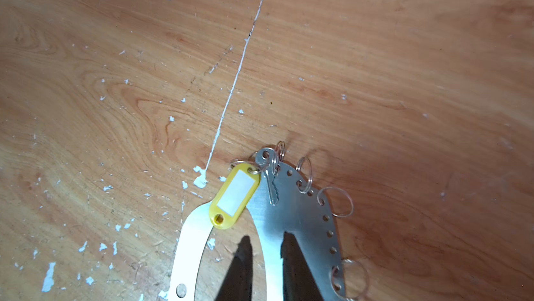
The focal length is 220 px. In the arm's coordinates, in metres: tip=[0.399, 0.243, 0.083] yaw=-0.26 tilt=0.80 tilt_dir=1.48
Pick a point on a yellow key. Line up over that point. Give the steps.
Yellow key: at (235, 196)
Going straight down, the gripper lands at: (280, 226)
Error right in the image ≈ -0.033 m
Error up in the image ≈ 0.019 m
Image right, in the arm's axes = (cos(yaw), sin(yaw)) = (cos(-0.26), sin(-0.26)) = (0.966, -0.257)
Image up, in the arm's axes = (-sin(yaw), cos(yaw)) = (0.257, 0.966)
Move = error right × image right + error up × image up = -0.033 × (0.966, -0.257) + 0.019 × (0.257, 0.966) = (-0.027, 0.027) m
Target = tip + move = (0.399, 0.243) + (-0.027, 0.027) = (0.372, 0.270) m
Distance to move = √((-0.027)² + 0.027²) = 0.038 m
Lined up before the move (within 0.02 m)? 0.038 ≥ 0.02, so no
